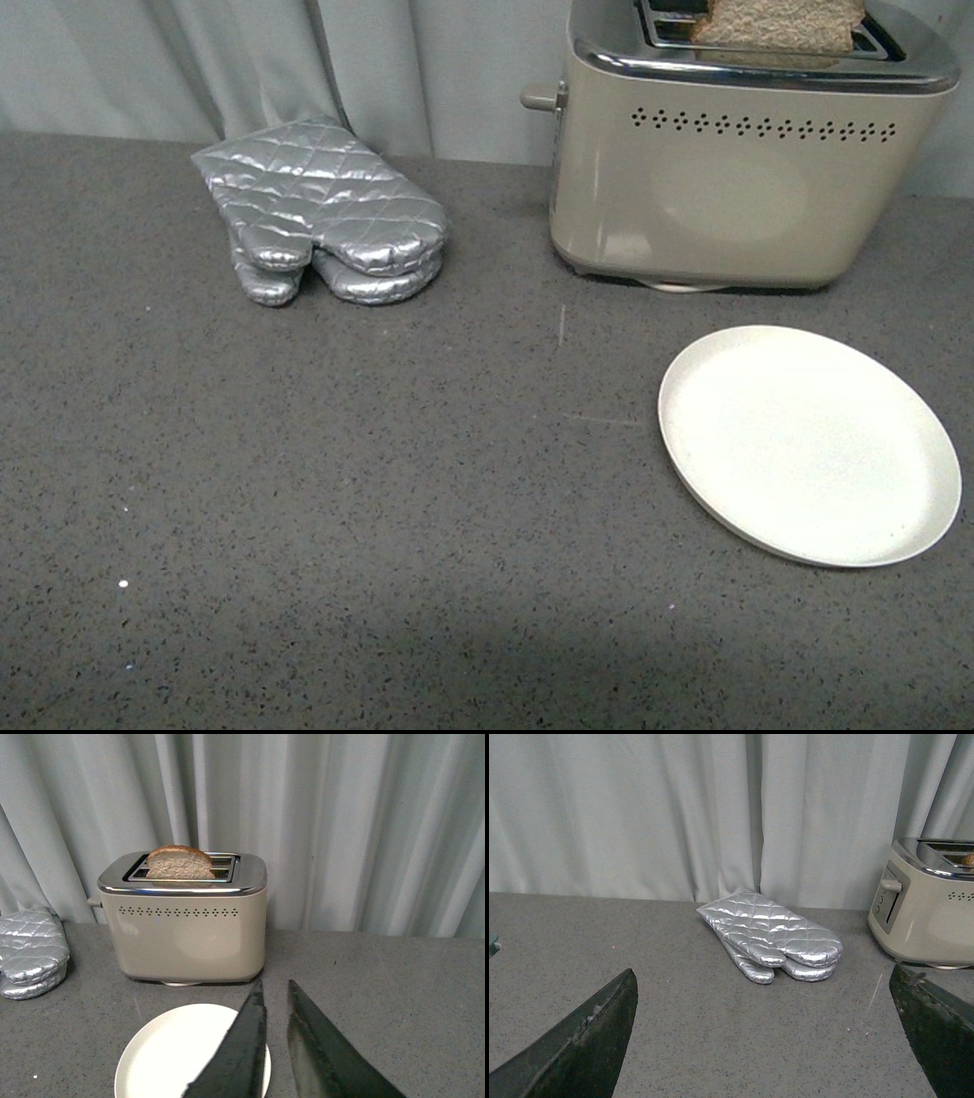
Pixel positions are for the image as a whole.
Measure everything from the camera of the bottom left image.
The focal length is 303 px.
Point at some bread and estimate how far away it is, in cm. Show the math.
Position in the image: (179, 863)
Opposite edges: (146, 862), (211, 862)
Size in the image = 211 − 146 = 65 px
True size ≈ 9.3 cm
Depth = focal length × true size ÷ size in the image = 303 × 9.3 ÷ 65 = 43.4 cm
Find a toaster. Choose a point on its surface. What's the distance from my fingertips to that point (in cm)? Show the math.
Where the fingertips would meet: at (266, 987), depth ≈ 10.0 cm
Toaster: at (183, 924), depth ≈ 43.7 cm
Forward = object depth − fingertip depth = 43.7 − 10.0 = 33.7 cm
Right of the fingertips ≈ -9.3 cm
Down from the fingertips ≈ -1.5 cm
Total distance = √(forward² + right² + down²) = √(33.7² + (-9.3)² + (-1.5)²) = 35.0 cm
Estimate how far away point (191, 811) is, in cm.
59.4
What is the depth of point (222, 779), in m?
0.552
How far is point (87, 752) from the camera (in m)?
0.497
